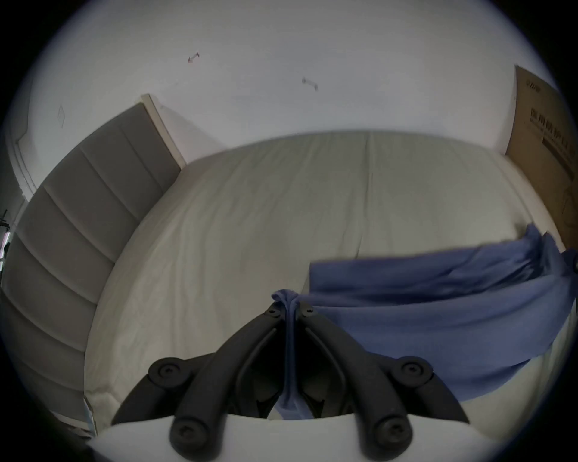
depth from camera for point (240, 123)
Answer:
0.508 m
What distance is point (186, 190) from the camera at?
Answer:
0.430 m
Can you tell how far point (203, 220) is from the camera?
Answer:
0.309 m
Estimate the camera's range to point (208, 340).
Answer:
0.164 m
